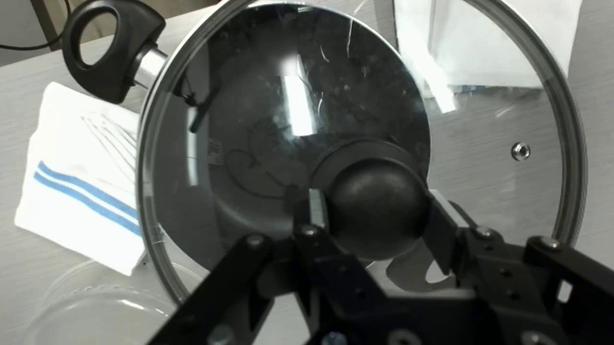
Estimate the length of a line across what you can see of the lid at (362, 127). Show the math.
True span ≈ 23.5 cm
Edges: (139, 161), (570, 97)
Span in pixels = sqrt((570 - 139)^2 + (161 - 97)^2) = 436 px
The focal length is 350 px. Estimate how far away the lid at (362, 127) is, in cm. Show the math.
Depth = focal length * true span / span in pixels = 350 * 23.5 / 436 = 18.9 cm
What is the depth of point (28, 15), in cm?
107.0
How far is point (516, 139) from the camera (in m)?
0.40
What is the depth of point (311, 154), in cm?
19.0
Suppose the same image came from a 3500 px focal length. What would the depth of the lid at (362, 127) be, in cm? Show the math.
Depth = focal length * true span / span in pixels = 3500 * 23.5 / 436 = 188.6 cm
